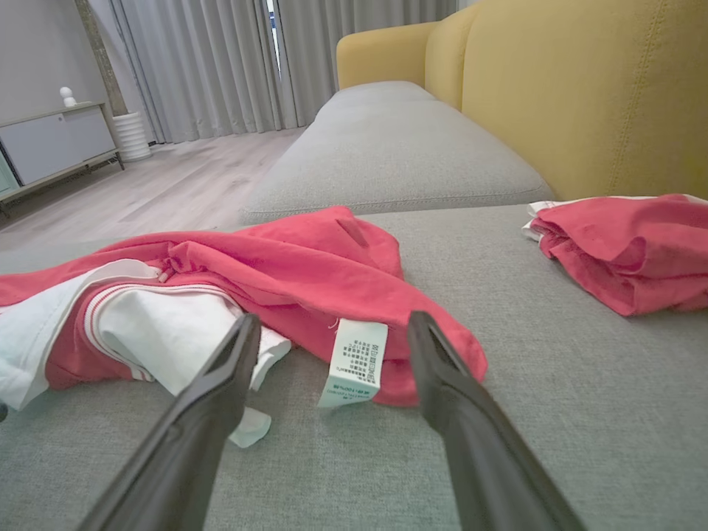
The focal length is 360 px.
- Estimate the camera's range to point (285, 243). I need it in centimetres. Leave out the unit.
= 24.3
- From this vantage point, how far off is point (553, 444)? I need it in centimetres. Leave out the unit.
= 16.8
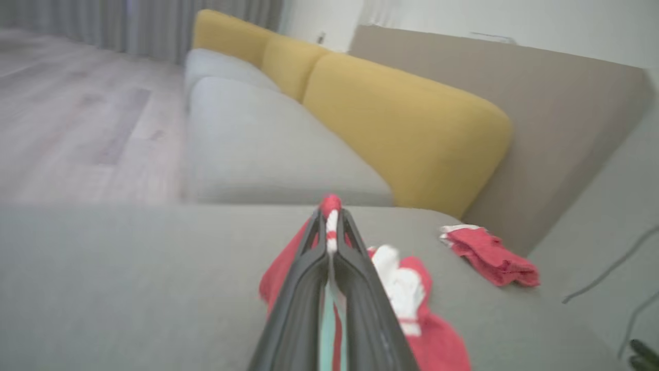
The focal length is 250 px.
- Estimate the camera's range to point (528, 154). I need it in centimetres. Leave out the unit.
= 78.4
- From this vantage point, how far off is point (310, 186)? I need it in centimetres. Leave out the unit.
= 62.0
